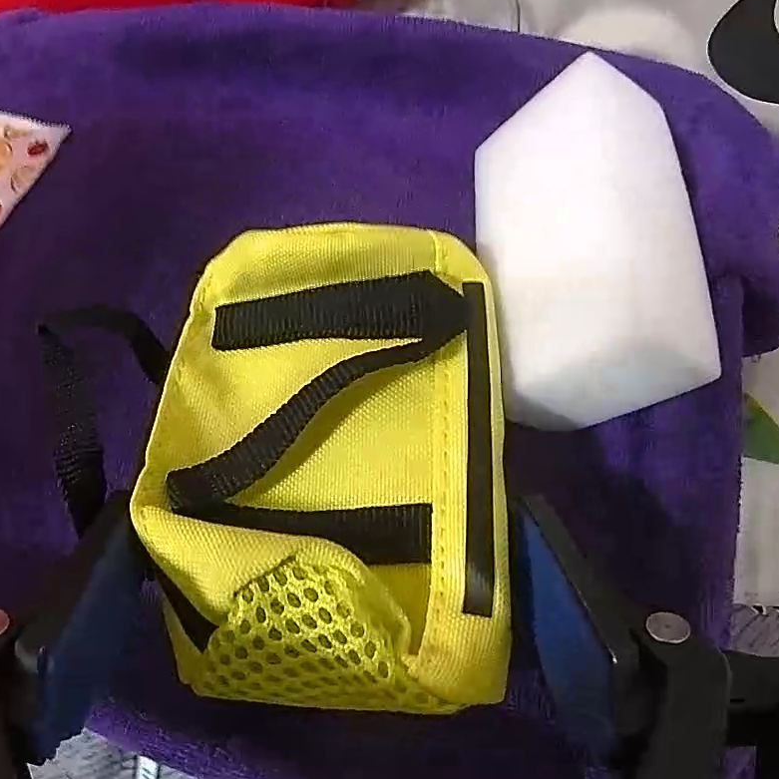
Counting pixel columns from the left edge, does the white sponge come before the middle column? no
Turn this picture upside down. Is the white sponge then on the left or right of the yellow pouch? left
